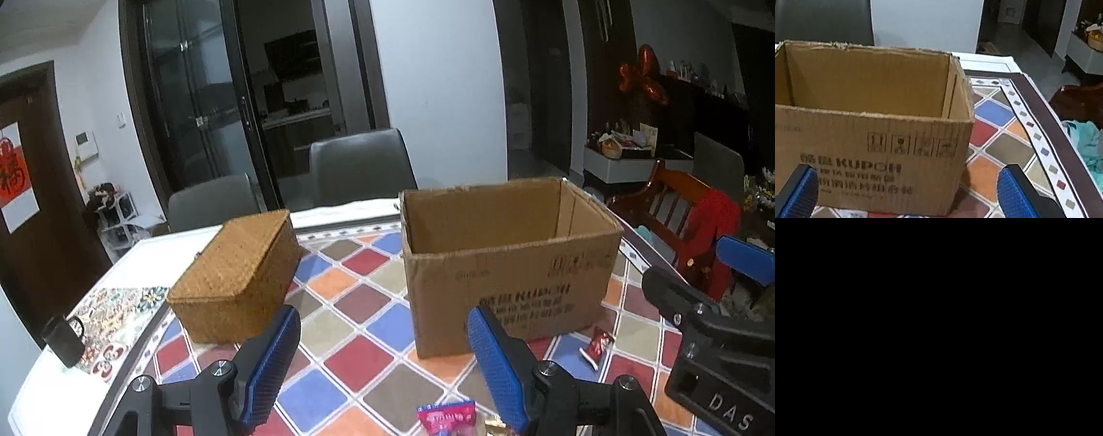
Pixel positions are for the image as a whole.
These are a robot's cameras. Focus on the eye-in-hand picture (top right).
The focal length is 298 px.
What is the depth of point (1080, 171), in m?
0.402
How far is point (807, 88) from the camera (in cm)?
40.7
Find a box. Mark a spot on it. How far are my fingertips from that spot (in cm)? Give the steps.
Where the fingertips would meet: pixel (910, 168), depth ~ 12.9 cm
Box: pixel (856, 140), depth ~ 26.5 cm
Forward = object depth - fingertip depth = 26.5 - 12.9 = 13.6 cm
Right of the fingertips ~ -4.8 cm
Down from the fingertips ~ 1.3 cm
Distance = sqrt(forward**2 + right**2 + down**2) = sqrt(13.6**2 + (-4.8)**2 + 1.3**2) = 14.5 cm
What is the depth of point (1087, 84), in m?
2.155
